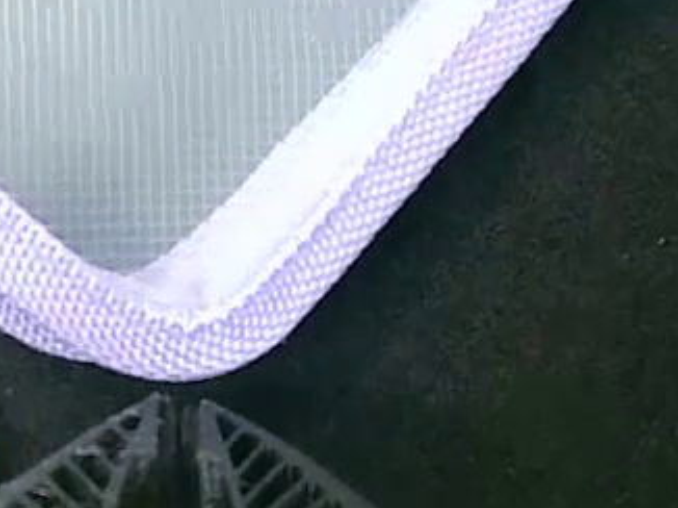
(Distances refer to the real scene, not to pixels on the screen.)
Checking: how far is pixel (543, 84) from pixel (575, 307)?

About 3.6 cm

How far does pixel (468, 219) lie from the point of view of this shot?

About 15.1 cm

Say whether pixel (119, 159) is located less than 7 cm from the camera that shot this. (Y/N)

N

